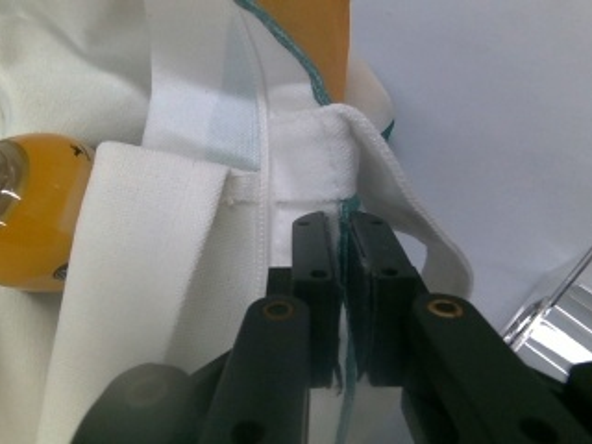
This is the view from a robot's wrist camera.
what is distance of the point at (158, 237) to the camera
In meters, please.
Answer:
0.098 m.
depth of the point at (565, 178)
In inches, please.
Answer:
The point at (565, 178) sits about 8.4 in away.
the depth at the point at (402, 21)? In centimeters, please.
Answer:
It's about 27.3 cm away.
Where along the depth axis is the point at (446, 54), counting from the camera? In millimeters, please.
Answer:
Somewhere near 256 mm.
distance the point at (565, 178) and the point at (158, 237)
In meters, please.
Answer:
roughly 0.214 m
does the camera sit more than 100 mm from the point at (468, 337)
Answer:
no
